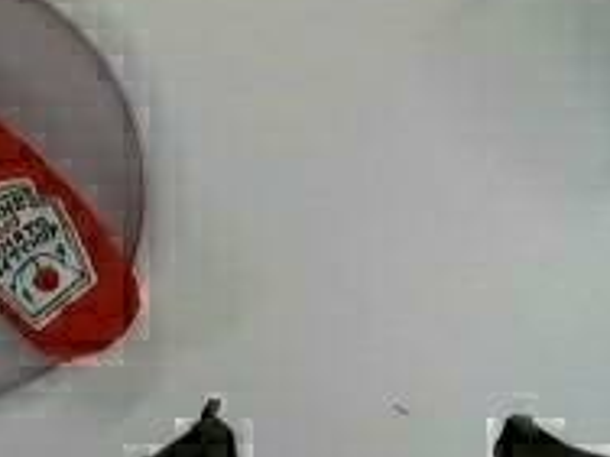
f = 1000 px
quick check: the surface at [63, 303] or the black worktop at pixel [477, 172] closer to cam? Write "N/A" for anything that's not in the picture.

N/A

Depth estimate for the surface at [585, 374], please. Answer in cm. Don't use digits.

sixty centimetres

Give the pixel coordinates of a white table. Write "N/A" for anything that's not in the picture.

[384, 144]

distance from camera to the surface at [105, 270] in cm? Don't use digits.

fifty centimetres

